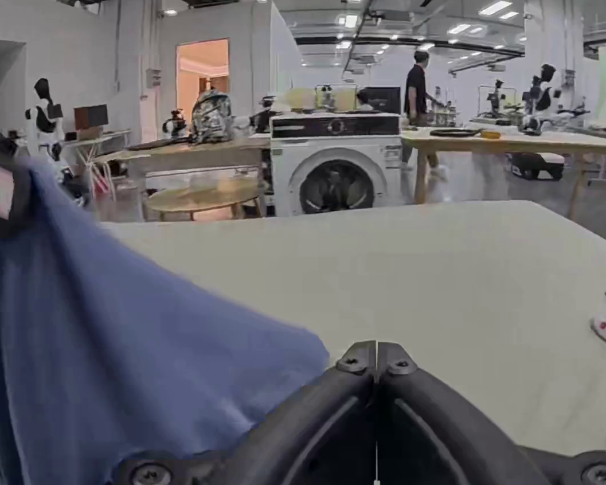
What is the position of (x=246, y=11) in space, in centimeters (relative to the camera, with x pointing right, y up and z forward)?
(-132.7, 434.2, 524.3)

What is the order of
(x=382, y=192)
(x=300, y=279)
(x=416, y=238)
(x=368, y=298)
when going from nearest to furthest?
(x=368, y=298)
(x=300, y=279)
(x=416, y=238)
(x=382, y=192)

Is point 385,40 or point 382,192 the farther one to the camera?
point 385,40

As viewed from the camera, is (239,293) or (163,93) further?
(163,93)

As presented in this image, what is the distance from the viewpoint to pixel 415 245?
721 millimetres

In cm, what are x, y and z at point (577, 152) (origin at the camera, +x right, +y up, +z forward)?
(146.5, 46.3, 127.7)

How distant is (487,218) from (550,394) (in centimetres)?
65.6

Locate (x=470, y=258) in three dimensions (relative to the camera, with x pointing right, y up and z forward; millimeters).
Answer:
(350, -41, 626)

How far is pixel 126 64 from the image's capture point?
5000 mm

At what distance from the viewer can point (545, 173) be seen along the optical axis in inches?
131.20

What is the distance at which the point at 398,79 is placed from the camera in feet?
23.096

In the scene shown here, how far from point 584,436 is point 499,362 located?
0.509 ft

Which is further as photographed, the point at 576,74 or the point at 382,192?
the point at 576,74

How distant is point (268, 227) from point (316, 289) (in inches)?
14.62

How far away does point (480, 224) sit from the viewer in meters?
0.794

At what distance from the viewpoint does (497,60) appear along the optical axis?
19.194ft

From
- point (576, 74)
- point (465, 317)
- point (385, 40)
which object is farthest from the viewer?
point (385, 40)

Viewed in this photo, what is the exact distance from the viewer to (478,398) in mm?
318

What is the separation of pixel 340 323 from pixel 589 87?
287.64 inches

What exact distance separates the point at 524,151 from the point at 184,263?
1572 millimetres

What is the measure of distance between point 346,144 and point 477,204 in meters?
0.650

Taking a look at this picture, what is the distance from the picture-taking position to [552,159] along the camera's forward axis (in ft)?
10.545

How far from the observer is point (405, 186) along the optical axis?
1.531 metres
